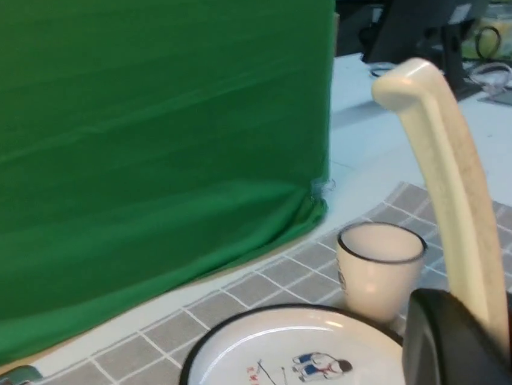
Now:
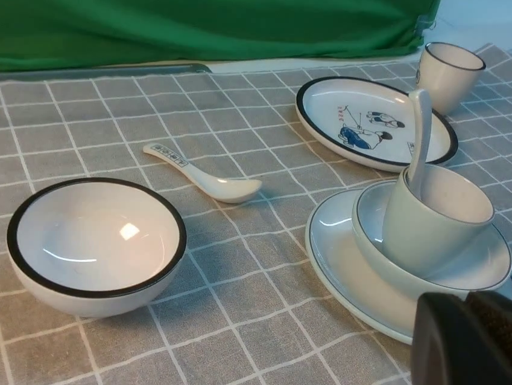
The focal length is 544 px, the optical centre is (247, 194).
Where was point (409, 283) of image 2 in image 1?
out of view
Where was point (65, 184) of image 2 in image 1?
out of view
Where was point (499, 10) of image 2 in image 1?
[390, 130]
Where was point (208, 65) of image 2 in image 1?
[37, 363]
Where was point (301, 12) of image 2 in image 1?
[158, 235]
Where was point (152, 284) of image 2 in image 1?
out of view
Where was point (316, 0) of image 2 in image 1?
[174, 214]
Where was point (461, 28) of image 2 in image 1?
[360, 167]
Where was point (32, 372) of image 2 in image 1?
out of view
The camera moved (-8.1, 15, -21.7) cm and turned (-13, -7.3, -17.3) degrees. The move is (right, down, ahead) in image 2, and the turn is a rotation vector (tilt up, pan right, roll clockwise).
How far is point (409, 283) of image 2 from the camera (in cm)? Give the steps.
Same point in image 1: out of view, so can't triangulate
Depth ≈ 39.9 cm
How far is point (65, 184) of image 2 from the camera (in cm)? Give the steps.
Same point in image 1: out of view, so can't triangulate
Depth ≈ 39.1 cm
